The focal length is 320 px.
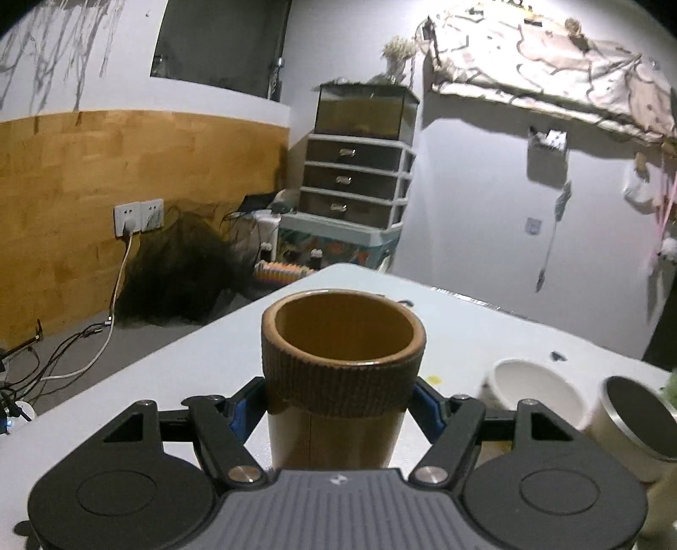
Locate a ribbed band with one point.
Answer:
(343,372)

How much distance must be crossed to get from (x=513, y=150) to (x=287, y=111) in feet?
3.072

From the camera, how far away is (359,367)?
0.330 ft

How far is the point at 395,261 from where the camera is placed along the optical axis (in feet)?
3.969

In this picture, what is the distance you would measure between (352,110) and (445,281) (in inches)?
28.05

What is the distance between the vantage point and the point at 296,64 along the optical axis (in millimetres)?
1076

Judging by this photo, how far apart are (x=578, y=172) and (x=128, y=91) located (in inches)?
55.86

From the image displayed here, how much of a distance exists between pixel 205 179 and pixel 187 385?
88.7 cm

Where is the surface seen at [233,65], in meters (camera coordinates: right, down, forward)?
(-0.407, -0.940, 0.897)

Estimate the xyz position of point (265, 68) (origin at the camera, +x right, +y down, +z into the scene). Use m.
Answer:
(-0.317, -1.039, 1.046)

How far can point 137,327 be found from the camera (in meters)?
0.675

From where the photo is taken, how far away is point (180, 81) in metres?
0.699

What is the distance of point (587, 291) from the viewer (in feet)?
2.903

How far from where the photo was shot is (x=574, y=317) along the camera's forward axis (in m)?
0.939

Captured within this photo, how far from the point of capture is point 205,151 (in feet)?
2.889

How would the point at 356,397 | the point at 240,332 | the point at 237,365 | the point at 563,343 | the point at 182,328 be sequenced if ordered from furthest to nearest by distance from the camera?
the point at 182,328 → the point at 563,343 → the point at 240,332 → the point at 237,365 → the point at 356,397

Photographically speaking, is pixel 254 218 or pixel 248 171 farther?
pixel 248 171

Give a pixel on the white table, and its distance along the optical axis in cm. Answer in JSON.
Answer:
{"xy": [203, 372], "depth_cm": 27.7}

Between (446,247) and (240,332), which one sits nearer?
(240,332)
